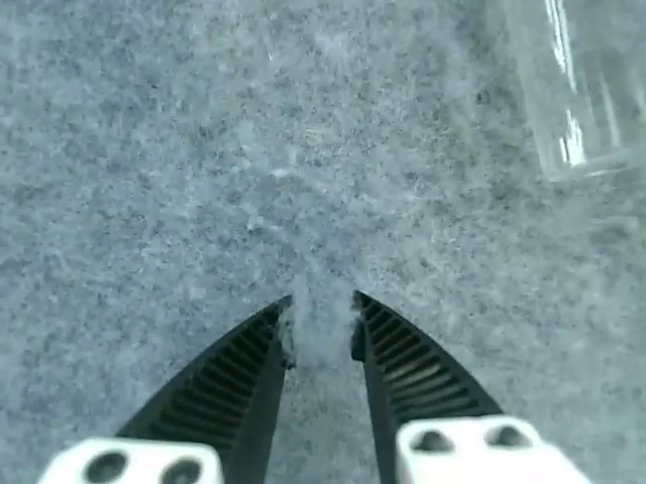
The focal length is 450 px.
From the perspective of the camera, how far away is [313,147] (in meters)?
0.14

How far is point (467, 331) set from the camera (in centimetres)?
13.4

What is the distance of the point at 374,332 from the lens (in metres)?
0.11

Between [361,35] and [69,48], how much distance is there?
9.4 cm

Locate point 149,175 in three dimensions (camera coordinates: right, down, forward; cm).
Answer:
(-5.4, -2.0, 14.2)

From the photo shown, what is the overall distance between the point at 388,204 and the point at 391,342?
4.6 cm

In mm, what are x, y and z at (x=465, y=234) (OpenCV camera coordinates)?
(43, -2, 136)

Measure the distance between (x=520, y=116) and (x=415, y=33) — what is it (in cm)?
4.0

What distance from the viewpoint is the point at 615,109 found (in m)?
0.13

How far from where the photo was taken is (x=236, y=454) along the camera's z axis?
0.08 m

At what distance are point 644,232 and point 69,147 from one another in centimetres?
17.6

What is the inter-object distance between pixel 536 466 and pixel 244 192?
0.10 m

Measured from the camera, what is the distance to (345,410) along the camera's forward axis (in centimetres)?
13.6

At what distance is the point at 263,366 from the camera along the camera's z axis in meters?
0.10

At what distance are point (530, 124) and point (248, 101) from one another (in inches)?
3.35

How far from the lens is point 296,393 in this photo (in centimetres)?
13.7

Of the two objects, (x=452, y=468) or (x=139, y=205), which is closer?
(x=452, y=468)

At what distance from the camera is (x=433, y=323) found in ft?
0.44

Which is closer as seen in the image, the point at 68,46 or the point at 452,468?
the point at 452,468

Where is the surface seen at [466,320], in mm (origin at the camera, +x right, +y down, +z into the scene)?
(43, 23, 135)
